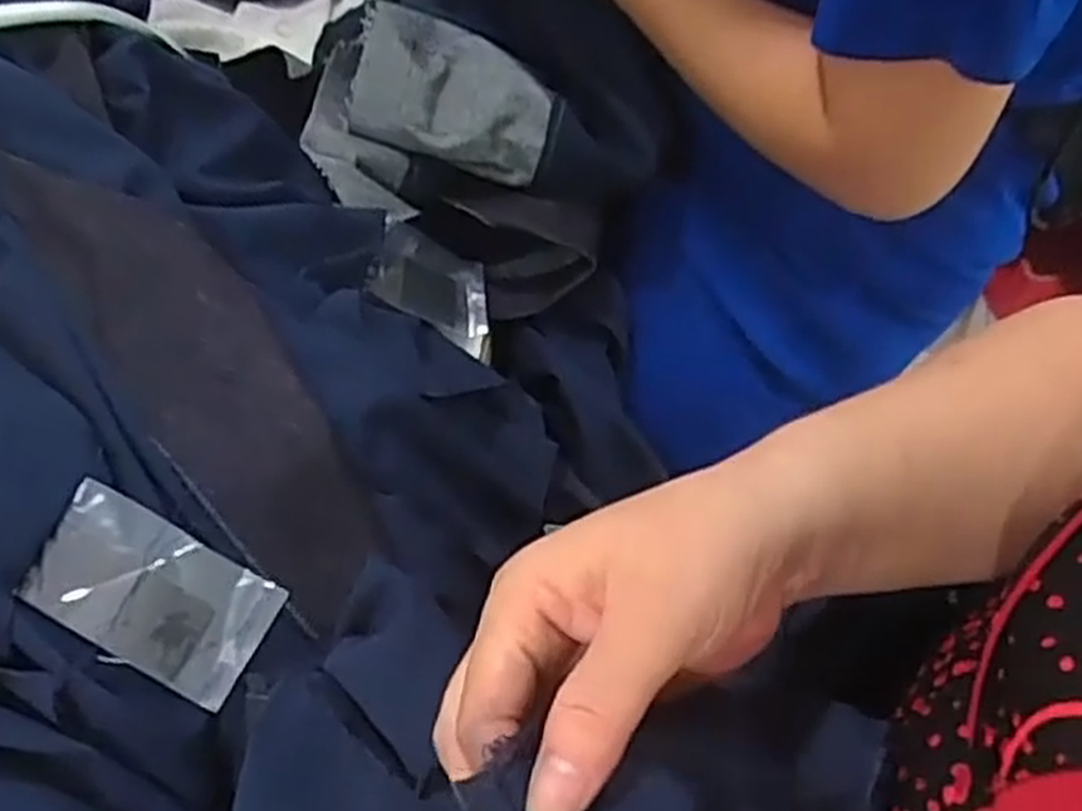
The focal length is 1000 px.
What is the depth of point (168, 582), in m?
0.389
